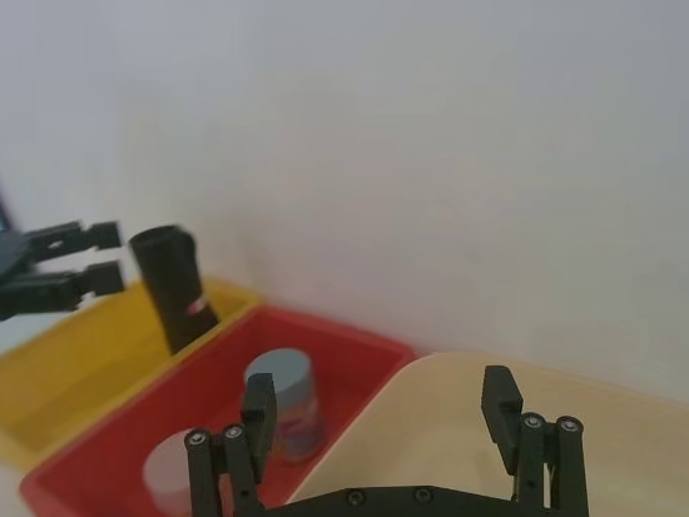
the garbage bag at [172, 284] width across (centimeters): 5
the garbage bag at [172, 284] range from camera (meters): 0.42
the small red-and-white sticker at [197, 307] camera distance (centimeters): 45
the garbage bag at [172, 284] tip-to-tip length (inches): 4
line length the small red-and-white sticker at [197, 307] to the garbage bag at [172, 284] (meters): 0.03
